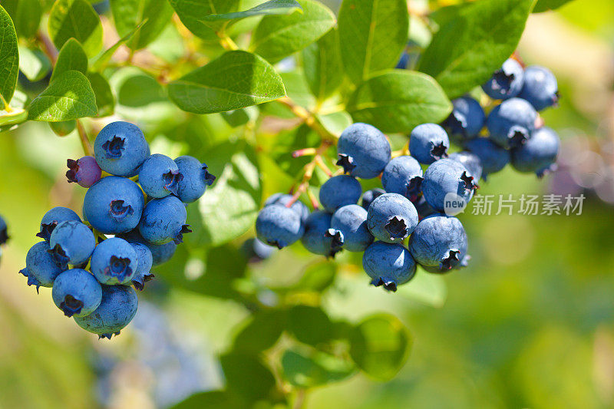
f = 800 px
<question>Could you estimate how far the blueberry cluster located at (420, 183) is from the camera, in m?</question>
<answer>0.215 meters, roughly.</answer>
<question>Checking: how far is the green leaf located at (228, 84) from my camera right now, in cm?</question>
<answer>It's about 21.2 centimeters away.</answer>
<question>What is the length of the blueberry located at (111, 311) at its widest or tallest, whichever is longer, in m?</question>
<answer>I'd guess 0.014 meters.</answer>
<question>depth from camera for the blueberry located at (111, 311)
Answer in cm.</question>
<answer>19.2 centimeters from the camera.</answer>
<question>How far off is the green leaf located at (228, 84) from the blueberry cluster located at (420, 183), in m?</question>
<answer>Somewhere around 0.057 meters.</answer>
